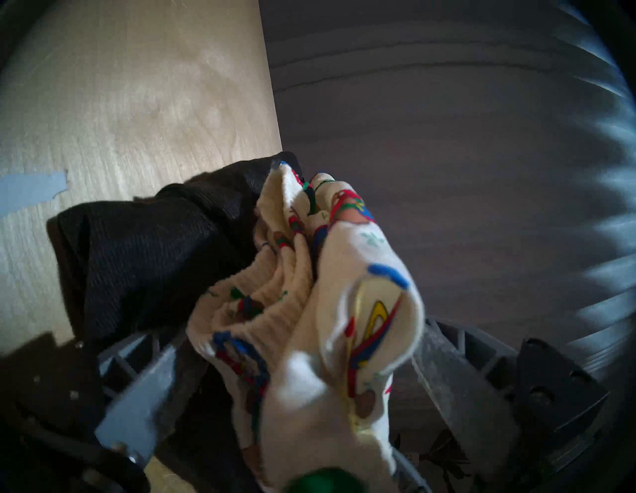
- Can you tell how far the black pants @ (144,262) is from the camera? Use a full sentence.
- The black pants @ (144,262) has a depth from the camera of 8.6 centimeters.
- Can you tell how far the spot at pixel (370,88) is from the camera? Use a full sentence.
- The spot at pixel (370,88) has a depth from the camera of 76.7 centimeters.
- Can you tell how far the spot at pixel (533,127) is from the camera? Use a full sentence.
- The spot at pixel (533,127) has a depth from the camera of 72.5 centimeters.
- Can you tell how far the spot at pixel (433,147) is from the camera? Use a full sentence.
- The spot at pixel (433,147) has a depth from the camera of 80.9 centimeters.
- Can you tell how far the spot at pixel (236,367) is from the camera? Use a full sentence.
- The spot at pixel (236,367) has a depth from the camera of 7.8 centimeters.
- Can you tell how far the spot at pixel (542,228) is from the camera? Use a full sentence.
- The spot at pixel (542,228) has a depth from the camera of 83.7 centimeters.
